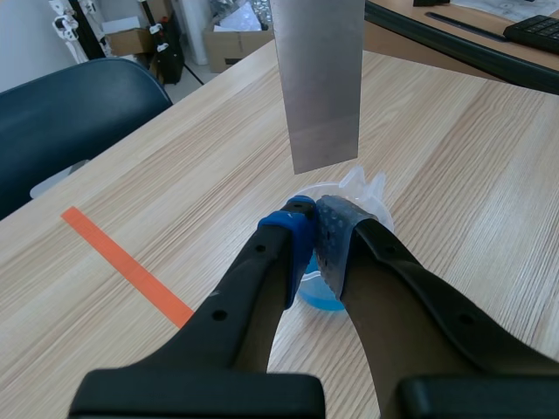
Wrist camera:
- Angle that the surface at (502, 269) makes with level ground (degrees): 0°
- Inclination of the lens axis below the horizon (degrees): 49°
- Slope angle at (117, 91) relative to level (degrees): 56°
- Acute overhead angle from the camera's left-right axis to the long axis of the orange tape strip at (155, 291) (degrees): 40°
